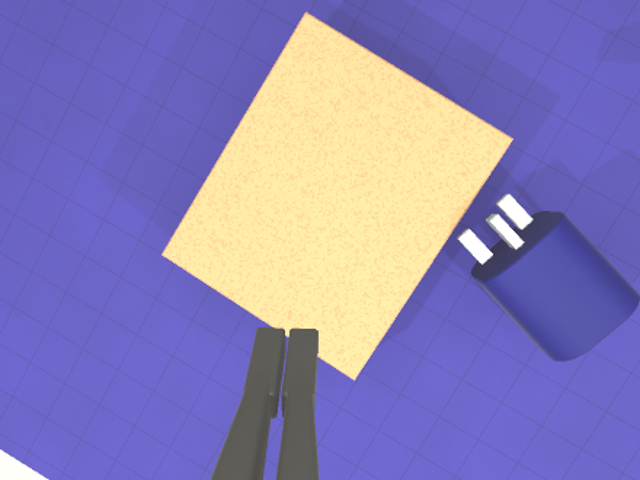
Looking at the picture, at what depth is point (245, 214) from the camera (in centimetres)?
20.9

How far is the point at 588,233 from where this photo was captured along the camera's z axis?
0.728 feet

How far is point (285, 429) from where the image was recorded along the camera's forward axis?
89mm

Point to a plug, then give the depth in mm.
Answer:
[552, 281], 182 mm

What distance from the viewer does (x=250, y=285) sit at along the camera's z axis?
0.211 m

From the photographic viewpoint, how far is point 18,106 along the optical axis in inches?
9.71

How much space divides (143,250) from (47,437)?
10.9cm

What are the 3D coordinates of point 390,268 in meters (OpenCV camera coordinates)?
(0.029, 0.012, 0.204)

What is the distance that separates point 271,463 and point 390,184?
5.81 inches

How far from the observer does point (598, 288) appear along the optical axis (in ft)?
0.593

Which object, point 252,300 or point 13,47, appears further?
point 13,47

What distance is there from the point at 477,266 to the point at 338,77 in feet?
0.327

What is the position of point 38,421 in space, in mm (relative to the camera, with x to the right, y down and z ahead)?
(-142, 92, 258)

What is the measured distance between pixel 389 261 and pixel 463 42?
0.105m

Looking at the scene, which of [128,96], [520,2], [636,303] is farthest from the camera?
[128,96]

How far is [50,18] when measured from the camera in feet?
0.793

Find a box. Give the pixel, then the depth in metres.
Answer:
(335, 194), 0.204 metres

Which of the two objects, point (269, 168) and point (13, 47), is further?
point (13, 47)

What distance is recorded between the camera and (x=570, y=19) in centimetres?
21.6
